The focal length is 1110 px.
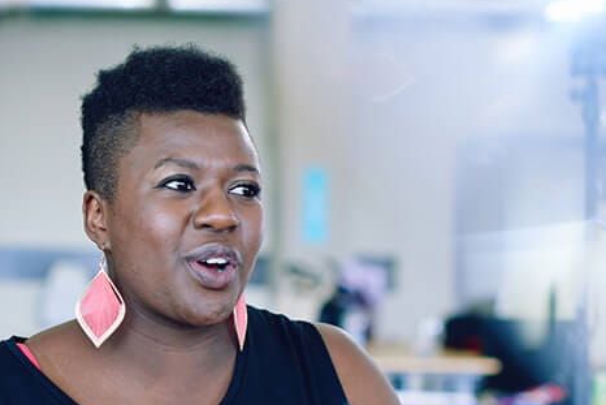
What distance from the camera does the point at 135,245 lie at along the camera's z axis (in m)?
1.45

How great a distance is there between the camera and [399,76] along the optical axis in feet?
27.8

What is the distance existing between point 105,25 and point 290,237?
2.31 meters

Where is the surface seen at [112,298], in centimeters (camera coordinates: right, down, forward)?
(-25, 13, 146)

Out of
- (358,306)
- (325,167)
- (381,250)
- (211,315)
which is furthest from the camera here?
(381,250)

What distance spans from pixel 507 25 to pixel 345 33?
214cm

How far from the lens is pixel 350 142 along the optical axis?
728 cm

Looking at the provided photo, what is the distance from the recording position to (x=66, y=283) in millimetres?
7095

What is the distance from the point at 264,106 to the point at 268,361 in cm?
625

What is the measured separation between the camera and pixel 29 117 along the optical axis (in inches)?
304

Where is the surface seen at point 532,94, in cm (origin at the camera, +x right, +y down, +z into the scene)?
(173, -81, 869)

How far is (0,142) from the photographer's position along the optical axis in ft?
25.2

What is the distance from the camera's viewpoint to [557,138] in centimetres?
855

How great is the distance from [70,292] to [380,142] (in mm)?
2737

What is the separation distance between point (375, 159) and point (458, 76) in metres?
0.95

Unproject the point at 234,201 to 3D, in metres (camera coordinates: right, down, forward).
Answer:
(-0.09, 0.00, 1.45)

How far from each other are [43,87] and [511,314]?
3597mm

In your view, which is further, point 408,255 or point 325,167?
point 408,255

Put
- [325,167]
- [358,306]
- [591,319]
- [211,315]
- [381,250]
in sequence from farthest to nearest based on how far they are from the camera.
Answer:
[381,250] → [325,167] → [358,306] → [591,319] → [211,315]

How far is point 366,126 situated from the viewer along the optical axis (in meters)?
8.48

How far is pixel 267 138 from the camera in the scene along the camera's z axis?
24.5 feet

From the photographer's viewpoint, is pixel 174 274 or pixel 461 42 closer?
pixel 174 274
